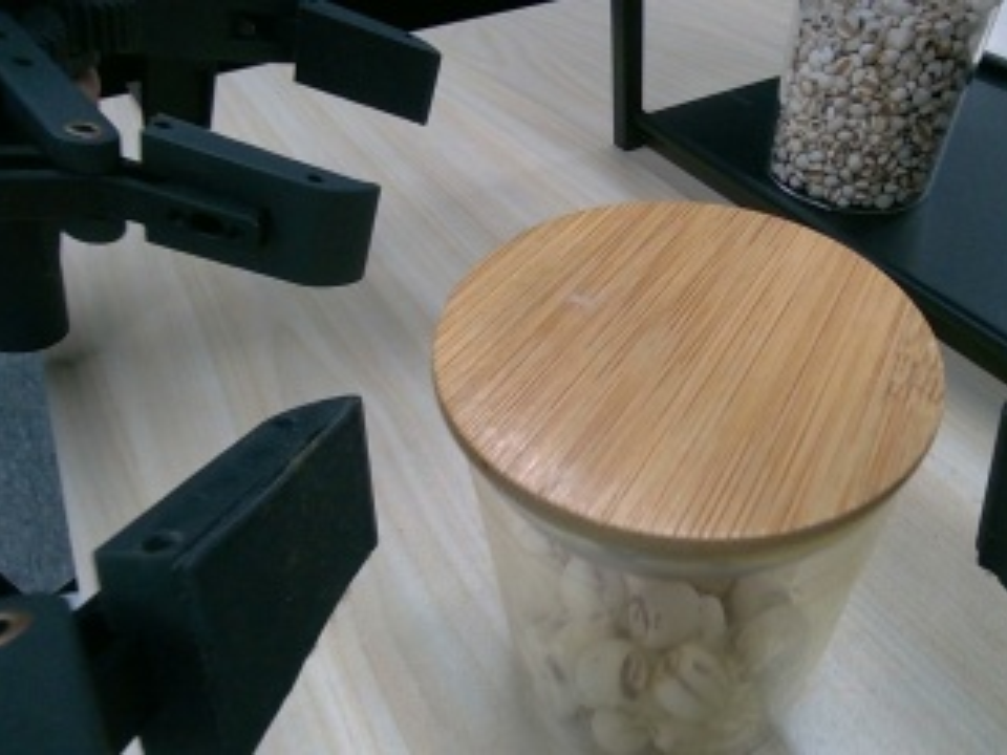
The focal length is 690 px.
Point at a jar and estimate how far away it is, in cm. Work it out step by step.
Location: (885, 55)
Endpoints: (785, 75), (951, 112)
Size in pixels = √((951 - 785)² + (112 - 75)²) = 170 px
True size ≈ 6.4 cm
Depth = focal length × true size / size in pixels = 690 × 6.4 / 170 = 26.0 cm
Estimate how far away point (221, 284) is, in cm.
26.8
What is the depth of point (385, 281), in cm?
26.9
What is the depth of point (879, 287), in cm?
11.6
